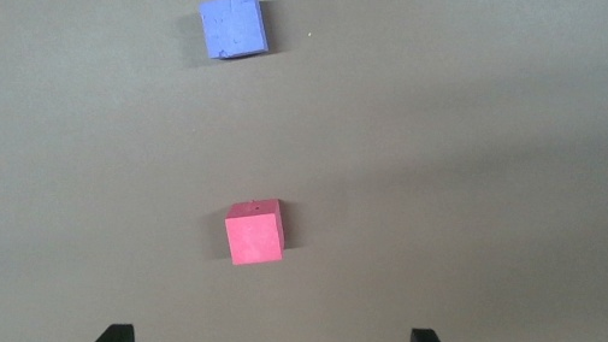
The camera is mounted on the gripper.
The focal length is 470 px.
- the pinkish-red cube seen at <254, 233> physical width: 7cm
- the purple cube seen at <232, 27> depth from viewpoint: 50cm
- depth to the pinkish-red cube seen at <254, 233>: 55cm
